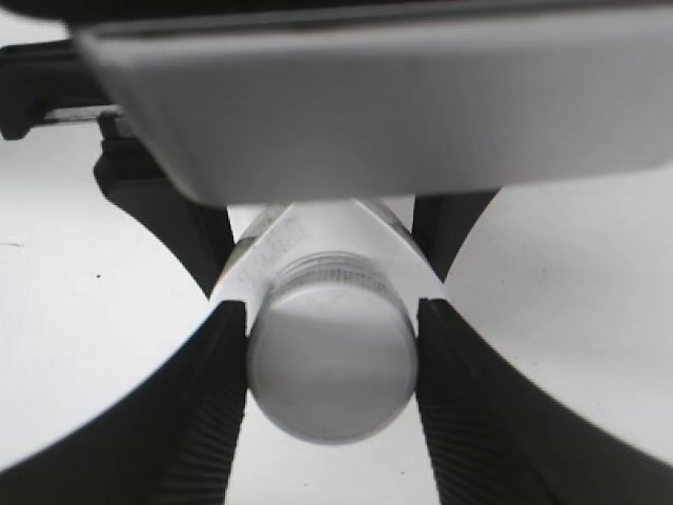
If I'm looking through this camera, how far away is the spot at (x=405, y=318) (cm)? Just the number.
Answer: 11.3
In this picture, how far from the camera is the cap at (x=331, y=363) (cm)? Just the number.
Answer: 11.3
Which one is farther, camera-wise: the spot at (x=422, y=443) or the spot at (x=256, y=120)?
Answer: spot at (x=422, y=443)
Give the depth of the spot at (x=271, y=218) relative to the camera. In cm, please. Just the number.
Answer: 14.7
How far is the spot at (x=22, y=66) from where the picture was taken (cm)? Just the number.
Answer: 12.5
Work out how far the cap at (x=331, y=363) is from the spot at (x=256, y=120). In cm, please. Just the number.
Answer: 7.3
From where the camera sits, does the spot at (x=338, y=287) lie nearer than the spot at (x=14, y=157)? (yes/no)
Answer: Yes
Report the point-to-point distance between the spot at (x=422, y=443) and the spot at (x=271, y=218). In cm, please. Just the number.
Answer: 16.6
